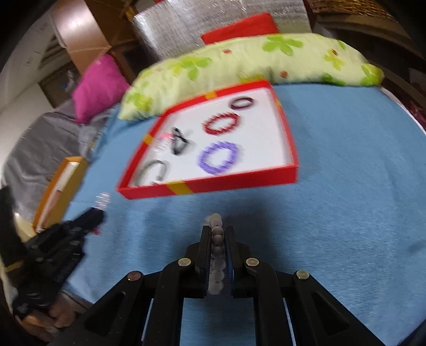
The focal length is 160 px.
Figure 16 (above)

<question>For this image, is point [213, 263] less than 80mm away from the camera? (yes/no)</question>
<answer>no</answer>
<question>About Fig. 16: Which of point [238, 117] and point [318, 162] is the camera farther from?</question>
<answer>point [238, 117]</answer>
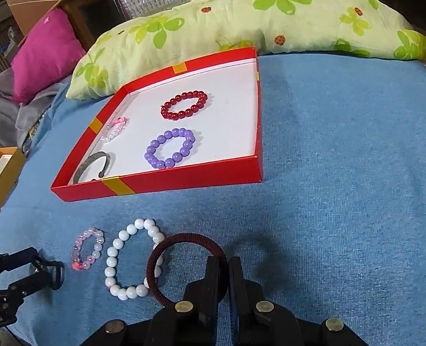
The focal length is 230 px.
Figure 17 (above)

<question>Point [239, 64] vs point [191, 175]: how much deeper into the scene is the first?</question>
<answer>161mm</answer>
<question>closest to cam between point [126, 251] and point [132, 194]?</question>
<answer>point [126, 251]</answer>
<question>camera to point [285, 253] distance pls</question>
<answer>137mm</answer>
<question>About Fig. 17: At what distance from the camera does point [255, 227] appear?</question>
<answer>157mm</answer>
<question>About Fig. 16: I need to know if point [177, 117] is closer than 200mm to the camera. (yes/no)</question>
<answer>no</answer>
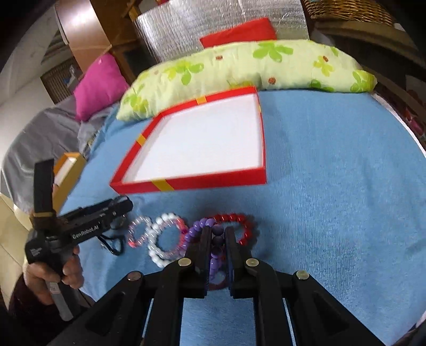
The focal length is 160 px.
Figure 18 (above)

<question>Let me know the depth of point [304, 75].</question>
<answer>274mm</answer>
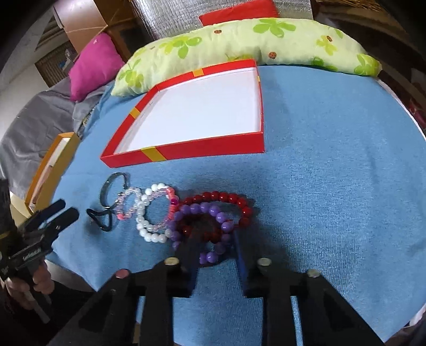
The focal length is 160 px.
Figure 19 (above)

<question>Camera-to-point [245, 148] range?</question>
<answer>169mm</answer>
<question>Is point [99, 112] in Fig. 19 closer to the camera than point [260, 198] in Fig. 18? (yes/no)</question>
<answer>no</answer>
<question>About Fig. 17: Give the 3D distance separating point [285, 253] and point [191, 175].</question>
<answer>96mm</answer>
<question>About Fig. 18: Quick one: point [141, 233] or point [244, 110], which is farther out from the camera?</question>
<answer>point [244, 110]</answer>
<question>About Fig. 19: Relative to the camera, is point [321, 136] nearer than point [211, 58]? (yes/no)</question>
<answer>yes</answer>
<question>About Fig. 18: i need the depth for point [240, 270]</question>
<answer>71mm</answer>
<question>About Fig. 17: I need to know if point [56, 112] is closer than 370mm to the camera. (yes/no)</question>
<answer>no</answer>
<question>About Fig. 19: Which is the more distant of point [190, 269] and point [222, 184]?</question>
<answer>point [222, 184]</answer>
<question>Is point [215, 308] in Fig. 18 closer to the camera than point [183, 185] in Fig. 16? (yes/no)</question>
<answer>yes</answer>
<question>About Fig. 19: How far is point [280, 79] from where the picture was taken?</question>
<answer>250mm</answer>
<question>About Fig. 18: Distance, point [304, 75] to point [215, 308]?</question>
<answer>454mm</answer>
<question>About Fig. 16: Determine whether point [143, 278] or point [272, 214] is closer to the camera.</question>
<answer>point [143, 278]</answer>
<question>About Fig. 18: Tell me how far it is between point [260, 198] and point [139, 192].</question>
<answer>189mm</answer>
